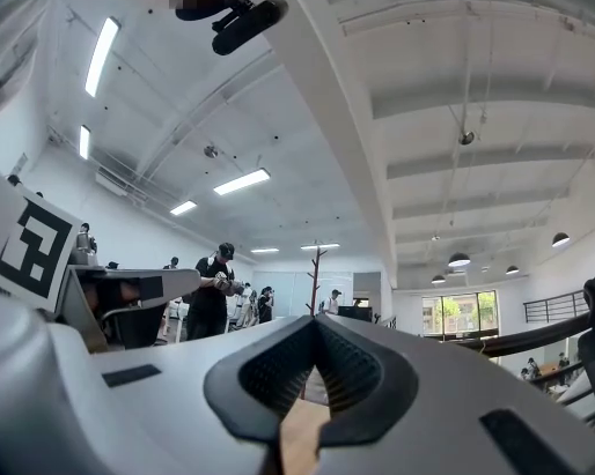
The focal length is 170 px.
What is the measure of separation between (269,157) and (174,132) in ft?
6.082

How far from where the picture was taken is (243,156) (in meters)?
3.387

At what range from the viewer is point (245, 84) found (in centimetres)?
183.0

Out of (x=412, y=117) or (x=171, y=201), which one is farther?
(x=171, y=201)

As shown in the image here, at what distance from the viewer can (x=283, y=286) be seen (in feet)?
22.551

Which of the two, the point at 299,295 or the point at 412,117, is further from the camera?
the point at 299,295

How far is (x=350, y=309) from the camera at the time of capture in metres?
3.939

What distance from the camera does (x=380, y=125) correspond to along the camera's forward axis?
2340mm

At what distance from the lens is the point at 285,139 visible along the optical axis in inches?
113.13

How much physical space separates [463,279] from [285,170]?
23.776 ft

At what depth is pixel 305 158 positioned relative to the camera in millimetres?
3269

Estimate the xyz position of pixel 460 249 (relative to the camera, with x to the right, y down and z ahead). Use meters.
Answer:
(5.934, 0.477, 4.908)

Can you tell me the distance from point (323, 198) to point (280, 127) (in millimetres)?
2173

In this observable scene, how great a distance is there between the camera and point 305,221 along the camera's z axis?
18.685 ft

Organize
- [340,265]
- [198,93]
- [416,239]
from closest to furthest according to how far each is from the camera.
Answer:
[198,93] < [416,239] < [340,265]

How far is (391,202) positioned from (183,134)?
4.918m

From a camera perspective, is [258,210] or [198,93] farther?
[258,210]

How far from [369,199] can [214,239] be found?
20.608 feet

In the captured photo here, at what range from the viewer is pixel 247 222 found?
6475 millimetres

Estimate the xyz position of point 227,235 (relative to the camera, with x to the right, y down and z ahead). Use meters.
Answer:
(-2.794, -0.082, 6.793)

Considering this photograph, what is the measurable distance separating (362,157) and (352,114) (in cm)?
33.9

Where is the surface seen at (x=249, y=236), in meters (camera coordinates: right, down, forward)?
(-2.083, -0.044, 7.500)

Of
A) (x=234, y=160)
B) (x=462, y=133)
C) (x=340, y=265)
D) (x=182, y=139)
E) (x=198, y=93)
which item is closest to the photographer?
(x=462, y=133)
